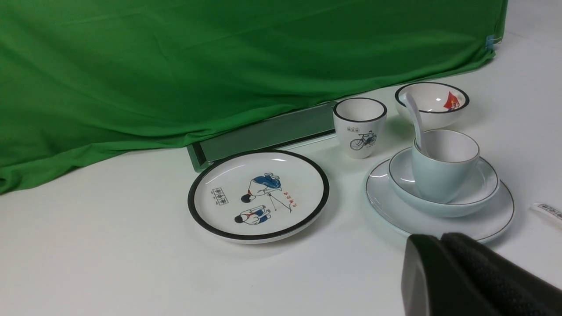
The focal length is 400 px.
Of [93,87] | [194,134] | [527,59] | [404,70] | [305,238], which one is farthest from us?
[527,59]

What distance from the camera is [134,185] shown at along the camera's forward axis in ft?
1.94

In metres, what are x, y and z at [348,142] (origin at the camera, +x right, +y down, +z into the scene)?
(0.097, -0.030, 0.582)

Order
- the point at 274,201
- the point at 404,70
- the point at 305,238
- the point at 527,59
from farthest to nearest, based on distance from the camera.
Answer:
the point at 527,59 > the point at 404,70 > the point at 274,201 > the point at 305,238

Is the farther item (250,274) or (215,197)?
(215,197)

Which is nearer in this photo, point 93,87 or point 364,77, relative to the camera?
point 93,87

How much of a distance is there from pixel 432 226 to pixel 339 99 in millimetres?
366

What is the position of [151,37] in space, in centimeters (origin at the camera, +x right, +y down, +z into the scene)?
(-19.8, -18.9, 60.0)

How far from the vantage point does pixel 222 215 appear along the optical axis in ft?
1.69

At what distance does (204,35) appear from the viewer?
2.053 ft

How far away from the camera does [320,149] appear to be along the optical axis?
0.64 meters

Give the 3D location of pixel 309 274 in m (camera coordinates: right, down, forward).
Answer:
(0.029, 0.123, 0.437)

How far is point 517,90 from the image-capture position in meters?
0.76

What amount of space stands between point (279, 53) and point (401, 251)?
40.0cm

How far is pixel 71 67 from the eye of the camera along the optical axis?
1.917 feet

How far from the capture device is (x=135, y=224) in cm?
52.3

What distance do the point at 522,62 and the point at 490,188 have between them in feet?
1.77

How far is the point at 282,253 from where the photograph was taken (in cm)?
46.5

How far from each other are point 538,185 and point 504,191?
7.4 cm

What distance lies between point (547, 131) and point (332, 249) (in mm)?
434

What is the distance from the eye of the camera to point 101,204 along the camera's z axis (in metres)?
0.56

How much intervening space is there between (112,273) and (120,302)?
4.6 cm

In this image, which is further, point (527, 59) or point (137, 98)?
point (527, 59)
